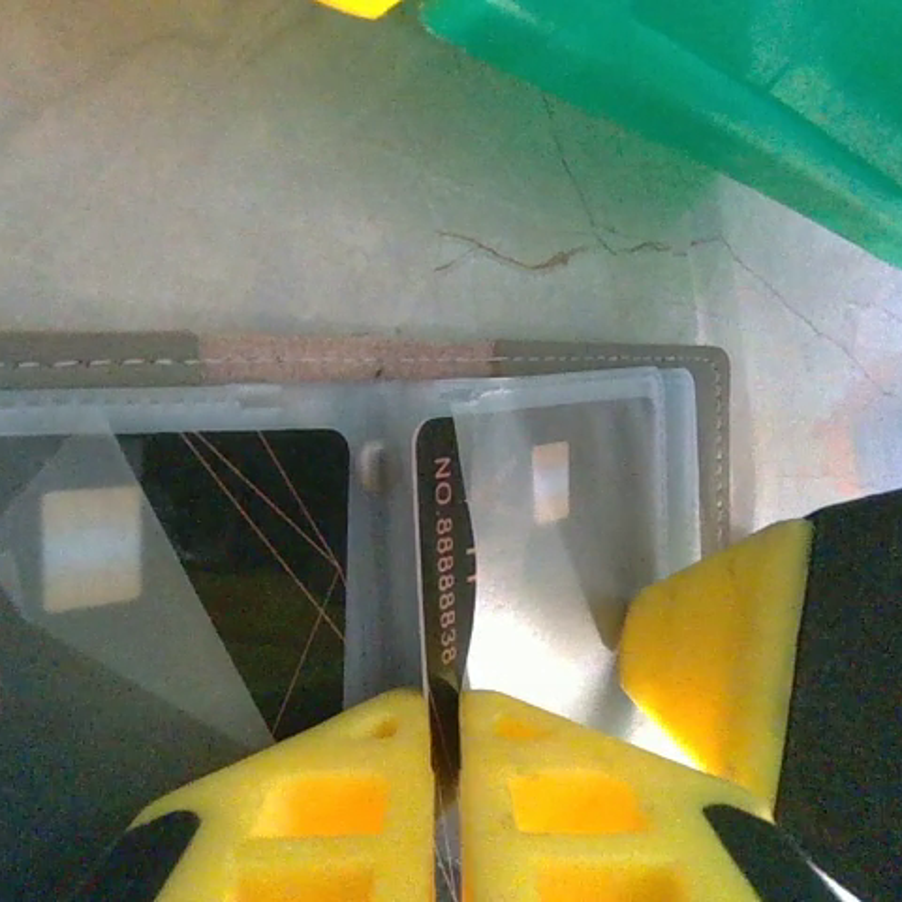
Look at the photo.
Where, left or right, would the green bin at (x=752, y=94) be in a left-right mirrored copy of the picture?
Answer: left
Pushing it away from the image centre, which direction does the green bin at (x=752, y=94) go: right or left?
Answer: right
